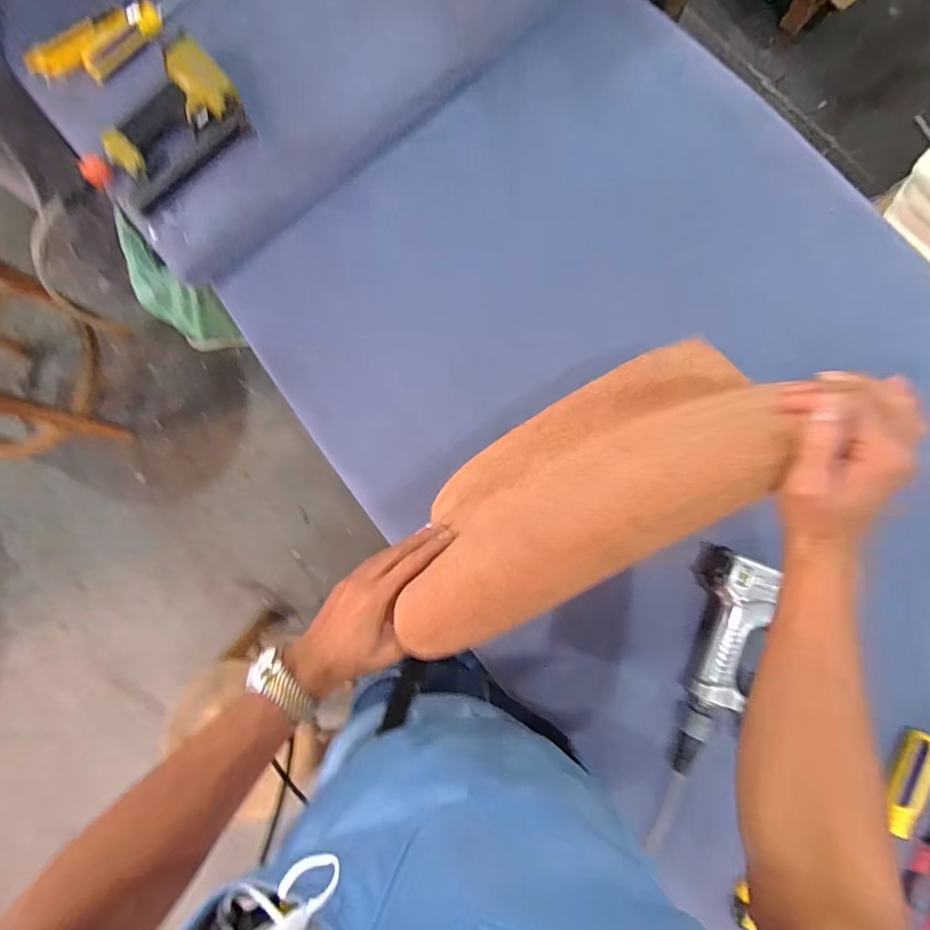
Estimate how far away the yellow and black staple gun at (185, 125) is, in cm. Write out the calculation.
Endpoints: (111, 190), (235, 86)
True size: about 19.6 cm
Size in the image = sqrt((235 - 111)^2 + (190 - 86)^2) = 162 px
Focal length: about 490 px
Distance = focal length * true size / size in the image = 490 * 19.6 / 162 = 59.3 cm
